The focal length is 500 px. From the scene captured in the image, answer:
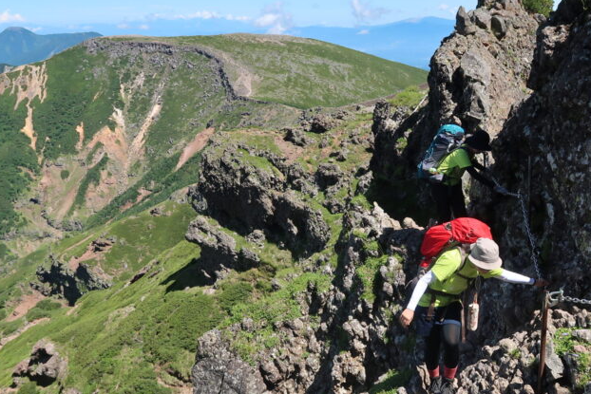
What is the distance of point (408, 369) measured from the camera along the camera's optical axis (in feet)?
54.5

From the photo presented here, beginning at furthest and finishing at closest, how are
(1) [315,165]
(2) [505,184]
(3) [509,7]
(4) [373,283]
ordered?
(1) [315,165] > (3) [509,7] > (4) [373,283] > (2) [505,184]

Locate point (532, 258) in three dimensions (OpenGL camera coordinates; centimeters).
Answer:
(574, -150, -1199)

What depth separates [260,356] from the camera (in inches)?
1188

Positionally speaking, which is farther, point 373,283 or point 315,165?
point 315,165

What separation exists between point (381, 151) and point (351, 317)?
13.3 m

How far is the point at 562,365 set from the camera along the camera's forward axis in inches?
347

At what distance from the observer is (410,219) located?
23.1 m

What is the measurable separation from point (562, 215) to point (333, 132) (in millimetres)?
38982

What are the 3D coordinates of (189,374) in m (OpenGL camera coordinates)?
(-9.89, -16.62, -46.82)

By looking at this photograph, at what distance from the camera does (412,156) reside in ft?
91.7

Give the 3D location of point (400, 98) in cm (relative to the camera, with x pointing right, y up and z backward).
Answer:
(831, 780, -3955)

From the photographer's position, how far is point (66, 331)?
67777 mm

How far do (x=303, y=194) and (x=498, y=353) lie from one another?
33.8 m

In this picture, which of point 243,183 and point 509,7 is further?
point 243,183

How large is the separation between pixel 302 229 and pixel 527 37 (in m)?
23.6

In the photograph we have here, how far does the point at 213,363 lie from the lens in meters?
31.5

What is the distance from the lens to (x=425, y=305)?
937cm

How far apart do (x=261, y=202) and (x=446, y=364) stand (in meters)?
37.1

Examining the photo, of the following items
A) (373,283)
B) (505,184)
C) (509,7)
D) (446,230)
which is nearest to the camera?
(446,230)

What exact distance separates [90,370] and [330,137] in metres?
34.2

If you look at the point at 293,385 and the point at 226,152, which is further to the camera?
the point at 226,152

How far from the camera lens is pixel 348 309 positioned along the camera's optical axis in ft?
79.5
